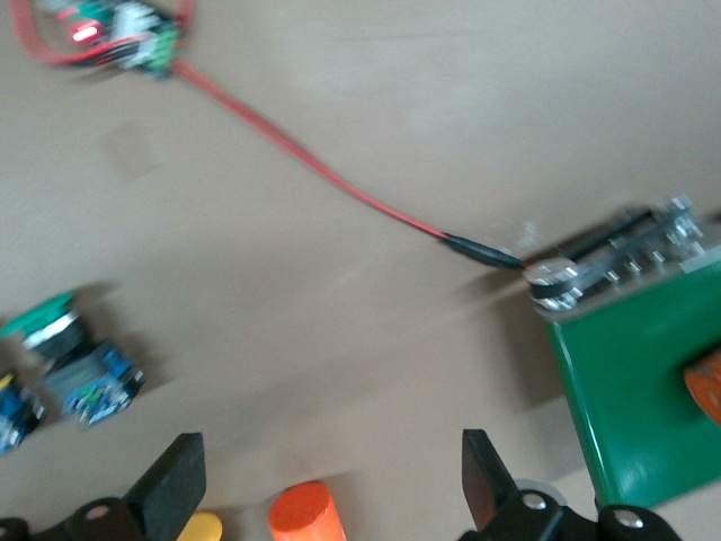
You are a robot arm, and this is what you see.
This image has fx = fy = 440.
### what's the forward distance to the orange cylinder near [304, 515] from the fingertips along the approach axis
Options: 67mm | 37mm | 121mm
121mm

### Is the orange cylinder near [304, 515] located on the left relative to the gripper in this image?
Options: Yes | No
Yes

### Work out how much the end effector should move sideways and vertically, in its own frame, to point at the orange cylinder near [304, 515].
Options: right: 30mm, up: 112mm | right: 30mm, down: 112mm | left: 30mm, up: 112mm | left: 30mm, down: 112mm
left: 30mm, down: 112mm

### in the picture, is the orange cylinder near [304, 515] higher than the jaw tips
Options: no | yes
no

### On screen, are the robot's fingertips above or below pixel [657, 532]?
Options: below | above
above

